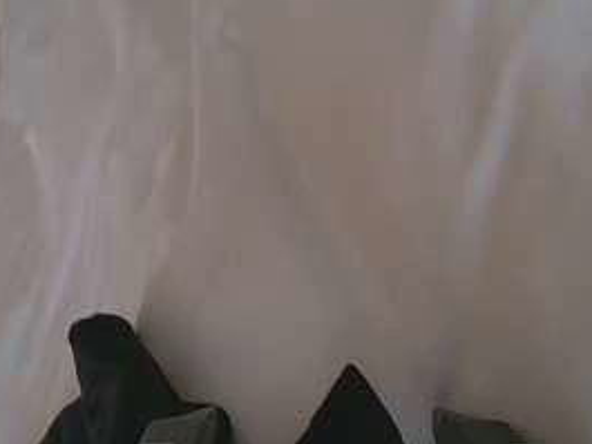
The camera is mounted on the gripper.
(1) I want to know how far pixel (541, 177) is from pixel (318, 92). Give it in meters.
Solution: 0.100 m.
(2) I want to know how far pixel (369, 344) is from pixel (72, 79). Give it in meters.
Solution: 0.412 m.
(3) I want to know how far pixel (376, 322) is from pixel (302, 186). Give it in meters.
Solution: 0.058 m.
(4) Looking at this photo, what's the depth of pixel (72, 79)? Give it in meters.
Solution: 0.576 m.
(5) How far is pixel (369, 344) from me, looking through this camera? Give it in meters.
Solution: 0.220 m.
(6) Check if pixel (318, 92) is closer to camera than pixel (541, 177).
Solution: No.
(7) Camera-to-pixel (21, 300) range? Give it in meters.
Solution: 0.525 m.
